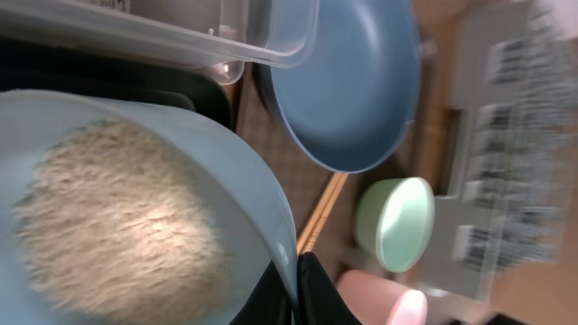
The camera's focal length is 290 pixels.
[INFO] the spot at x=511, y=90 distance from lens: 43.1 centimetres
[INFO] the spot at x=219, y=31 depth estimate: 23.2 centimetres
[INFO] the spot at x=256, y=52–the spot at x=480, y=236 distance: 46.2 centimetres
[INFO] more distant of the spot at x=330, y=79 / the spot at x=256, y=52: the spot at x=330, y=79
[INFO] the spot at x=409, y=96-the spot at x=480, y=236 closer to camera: the spot at x=409, y=96
